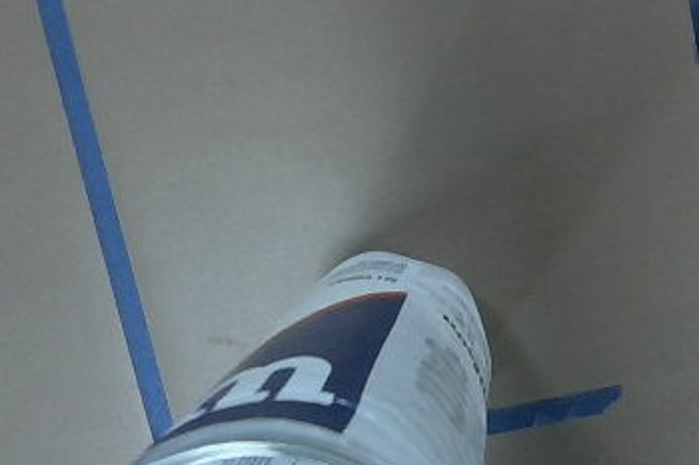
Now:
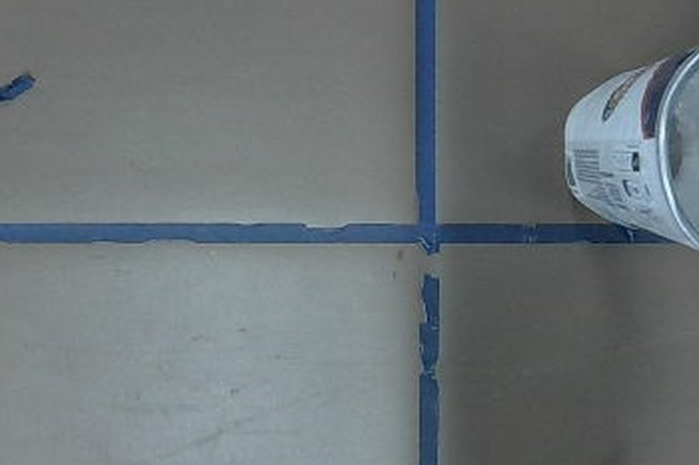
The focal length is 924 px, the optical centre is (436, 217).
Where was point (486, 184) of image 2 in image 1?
hidden
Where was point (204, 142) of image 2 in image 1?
out of view
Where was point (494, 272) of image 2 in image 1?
out of view
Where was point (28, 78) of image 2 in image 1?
out of view
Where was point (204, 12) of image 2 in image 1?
out of view
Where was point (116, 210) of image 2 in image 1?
out of view
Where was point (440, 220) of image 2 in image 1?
hidden
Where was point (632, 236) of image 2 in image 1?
hidden
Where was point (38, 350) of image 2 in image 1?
out of view
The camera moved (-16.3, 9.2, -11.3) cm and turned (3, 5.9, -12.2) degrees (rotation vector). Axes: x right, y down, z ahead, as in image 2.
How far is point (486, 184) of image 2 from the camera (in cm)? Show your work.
In image 1: hidden, so can't triangulate
Estimated depth ≈ 47.7 cm
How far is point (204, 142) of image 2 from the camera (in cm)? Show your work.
In image 1: out of view, so can't triangulate
Estimated depth ≈ 47.3 cm
